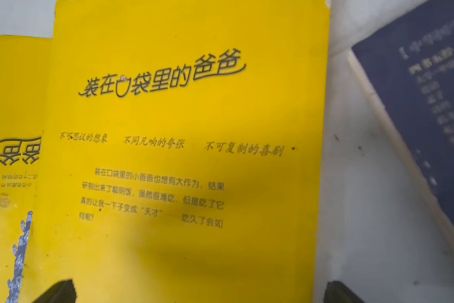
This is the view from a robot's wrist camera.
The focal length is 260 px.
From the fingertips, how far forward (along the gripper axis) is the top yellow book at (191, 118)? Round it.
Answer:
approx. 4 cm
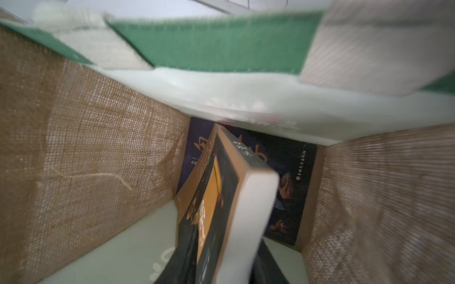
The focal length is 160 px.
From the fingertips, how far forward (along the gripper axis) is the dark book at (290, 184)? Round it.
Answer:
approx. 13 cm
